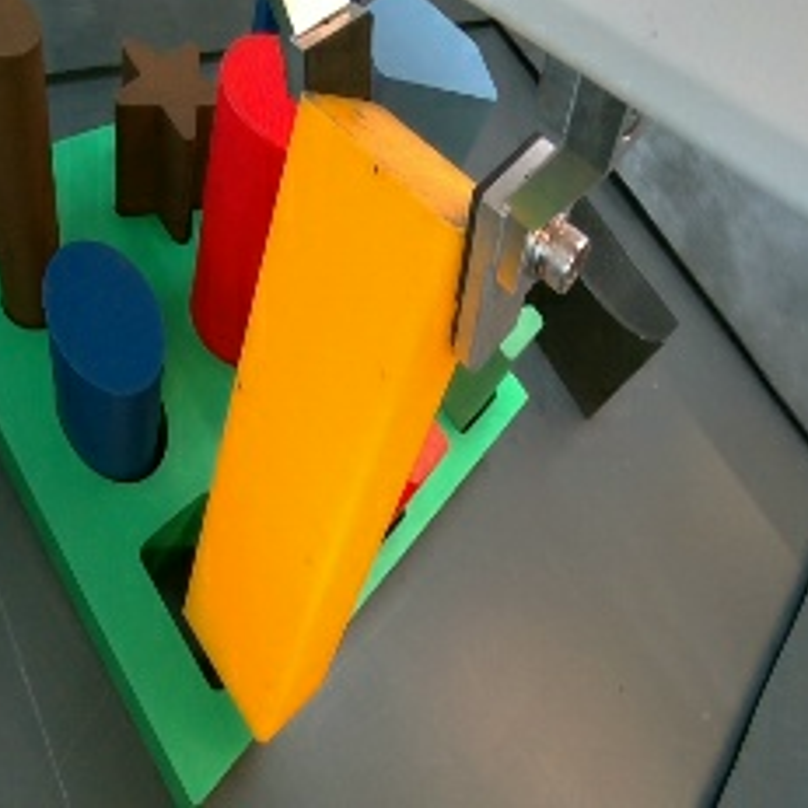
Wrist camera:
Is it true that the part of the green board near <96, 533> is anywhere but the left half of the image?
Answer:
no
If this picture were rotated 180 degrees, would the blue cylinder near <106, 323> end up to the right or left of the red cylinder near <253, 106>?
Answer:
right
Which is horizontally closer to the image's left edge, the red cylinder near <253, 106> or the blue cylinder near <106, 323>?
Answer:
the blue cylinder
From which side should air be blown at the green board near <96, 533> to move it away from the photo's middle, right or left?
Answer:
right
